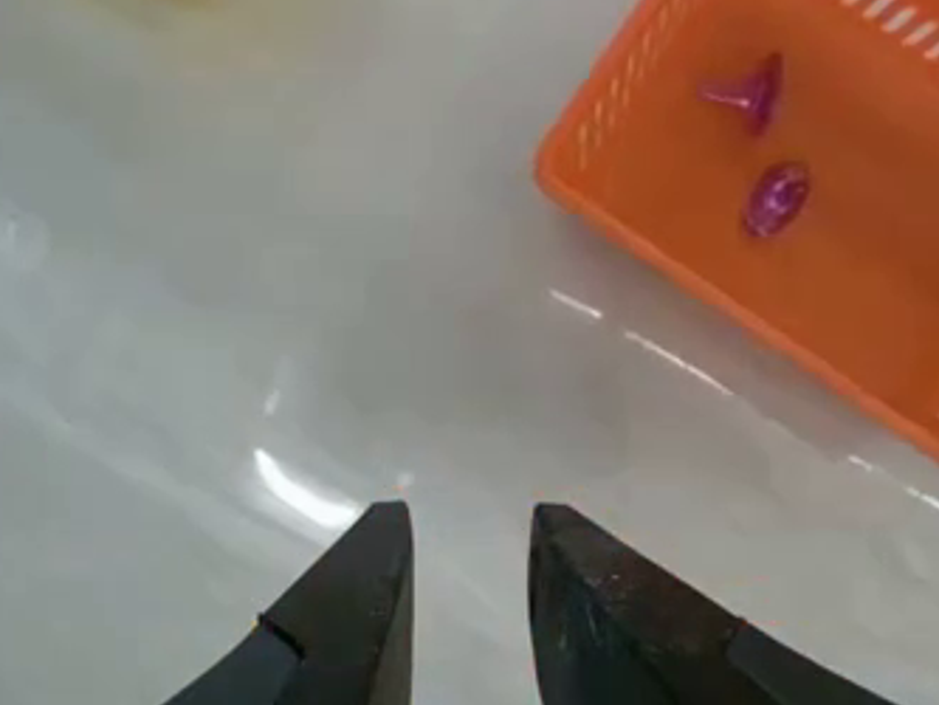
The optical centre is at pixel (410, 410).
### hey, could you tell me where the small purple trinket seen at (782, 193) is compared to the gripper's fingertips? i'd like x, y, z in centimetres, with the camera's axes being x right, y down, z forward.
(10.2, -8.1, 16.0)

